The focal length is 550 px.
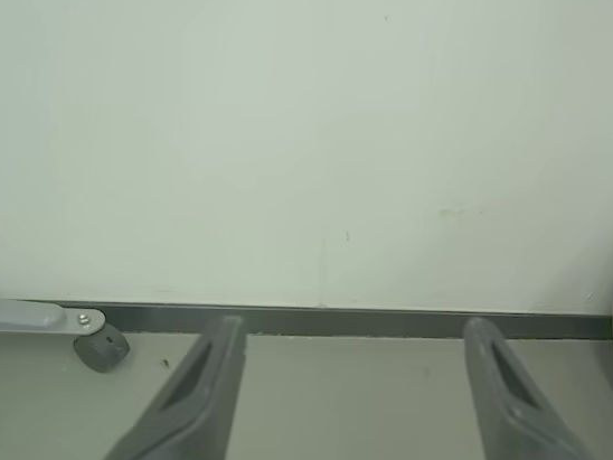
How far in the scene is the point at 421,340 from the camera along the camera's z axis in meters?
0.78

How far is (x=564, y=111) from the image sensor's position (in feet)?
2.02

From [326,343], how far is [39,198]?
0.40 m

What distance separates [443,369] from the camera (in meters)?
0.73

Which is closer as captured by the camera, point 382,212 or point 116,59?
point 116,59

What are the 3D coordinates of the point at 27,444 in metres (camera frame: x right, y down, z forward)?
(-0.314, 0.240, 0.601)

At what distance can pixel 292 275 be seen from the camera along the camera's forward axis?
72.9 cm

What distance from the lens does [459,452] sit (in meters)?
0.62

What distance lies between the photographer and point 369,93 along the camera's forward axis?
0.61m

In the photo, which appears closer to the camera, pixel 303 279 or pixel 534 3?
pixel 534 3

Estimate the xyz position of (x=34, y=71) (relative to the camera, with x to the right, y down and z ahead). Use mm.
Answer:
(-272, -158, 594)

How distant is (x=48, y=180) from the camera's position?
0.65 metres

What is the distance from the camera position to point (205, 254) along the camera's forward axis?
0.71 meters

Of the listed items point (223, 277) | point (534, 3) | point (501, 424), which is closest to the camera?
point (501, 424)

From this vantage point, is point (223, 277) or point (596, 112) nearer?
point (596, 112)

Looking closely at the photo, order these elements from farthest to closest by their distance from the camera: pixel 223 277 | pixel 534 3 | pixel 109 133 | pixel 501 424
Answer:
pixel 223 277 → pixel 109 133 → pixel 534 3 → pixel 501 424

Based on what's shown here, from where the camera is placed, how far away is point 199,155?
2.105ft

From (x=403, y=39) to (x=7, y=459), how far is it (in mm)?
615

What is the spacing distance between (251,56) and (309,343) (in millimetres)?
381

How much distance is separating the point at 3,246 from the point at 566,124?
27.04 inches

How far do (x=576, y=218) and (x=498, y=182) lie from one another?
12.5 cm

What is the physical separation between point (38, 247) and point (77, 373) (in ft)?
0.54

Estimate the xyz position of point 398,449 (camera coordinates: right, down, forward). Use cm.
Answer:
(11.1, 26.2, 61.8)
